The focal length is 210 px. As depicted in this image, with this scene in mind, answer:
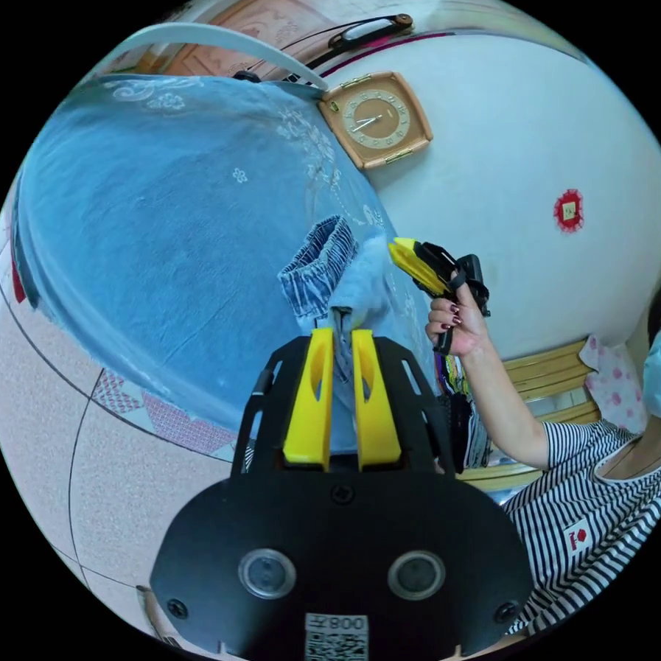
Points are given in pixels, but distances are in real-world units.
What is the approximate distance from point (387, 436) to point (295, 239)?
342 mm

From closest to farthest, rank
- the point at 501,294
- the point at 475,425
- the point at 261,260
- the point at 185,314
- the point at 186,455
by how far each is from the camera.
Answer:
the point at 185,314, the point at 261,260, the point at 186,455, the point at 475,425, the point at 501,294

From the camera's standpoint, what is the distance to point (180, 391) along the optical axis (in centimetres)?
17.2

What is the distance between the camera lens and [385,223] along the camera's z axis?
0.990 meters

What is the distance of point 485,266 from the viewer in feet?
3.945

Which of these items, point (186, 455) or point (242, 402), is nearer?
point (242, 402)

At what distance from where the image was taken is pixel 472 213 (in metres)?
0.973

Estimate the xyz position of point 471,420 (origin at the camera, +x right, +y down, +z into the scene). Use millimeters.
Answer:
(829, 526, 972)

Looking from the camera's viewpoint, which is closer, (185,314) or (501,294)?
(185,314)

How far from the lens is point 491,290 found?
132.3 cm

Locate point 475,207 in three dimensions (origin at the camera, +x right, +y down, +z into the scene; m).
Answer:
(0.866, -0.762, 0.939)

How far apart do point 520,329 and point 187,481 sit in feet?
8.864

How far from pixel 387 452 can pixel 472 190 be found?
1.432 metres

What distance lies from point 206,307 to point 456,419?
4.410 feet

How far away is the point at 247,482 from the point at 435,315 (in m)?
0.299

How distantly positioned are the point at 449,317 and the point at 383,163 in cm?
102.1

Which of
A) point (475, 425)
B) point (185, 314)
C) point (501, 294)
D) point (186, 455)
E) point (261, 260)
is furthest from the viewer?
point (501, 294)

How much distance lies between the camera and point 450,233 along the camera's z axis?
44.09 inches

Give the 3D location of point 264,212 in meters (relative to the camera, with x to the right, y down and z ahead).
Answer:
(-0.104, -0.181, 0.284)

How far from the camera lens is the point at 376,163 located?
0.845 metres

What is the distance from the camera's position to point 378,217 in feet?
2.996

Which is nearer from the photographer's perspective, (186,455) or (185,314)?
(185,314)

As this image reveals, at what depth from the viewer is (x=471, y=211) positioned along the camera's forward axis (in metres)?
0.970
